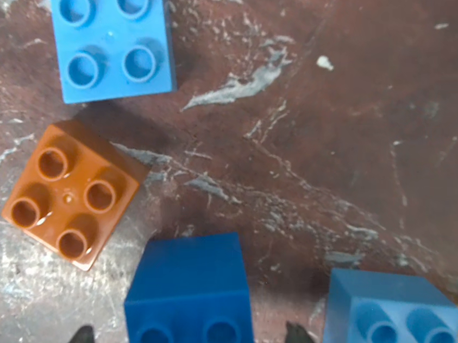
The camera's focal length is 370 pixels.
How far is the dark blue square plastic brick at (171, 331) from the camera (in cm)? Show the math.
Real span: about 3.1 cm
Edges: (128, 336), (251, 324)
Apparent span = sqrt((251 - 128)^2 + (336 - 324)^2) = 124 px
Depth = focal length * real span / apparent span = 370 * 3.1 / 124 = 9.2 cm
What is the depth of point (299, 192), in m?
0.125
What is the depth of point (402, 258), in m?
0.126
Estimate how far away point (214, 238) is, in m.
0.124
